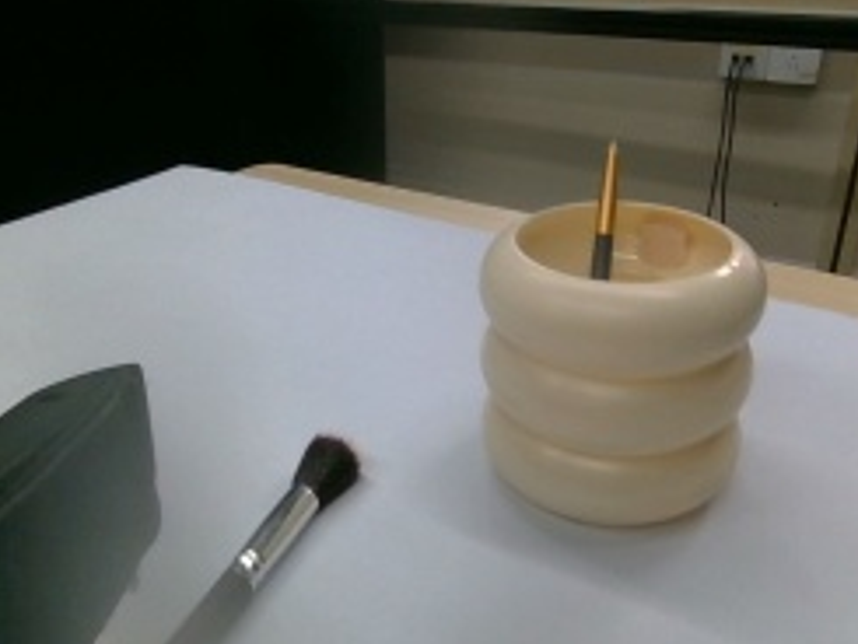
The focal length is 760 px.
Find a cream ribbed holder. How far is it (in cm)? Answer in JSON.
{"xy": [618, 365], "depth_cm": 24.7}
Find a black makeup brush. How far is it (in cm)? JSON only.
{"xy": [327, 470], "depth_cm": 30.1}
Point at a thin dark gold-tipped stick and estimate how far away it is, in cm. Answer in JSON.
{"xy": [607, 232], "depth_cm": 29.6}
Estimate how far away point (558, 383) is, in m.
0.263
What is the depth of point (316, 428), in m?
0.347
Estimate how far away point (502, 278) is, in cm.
26.6
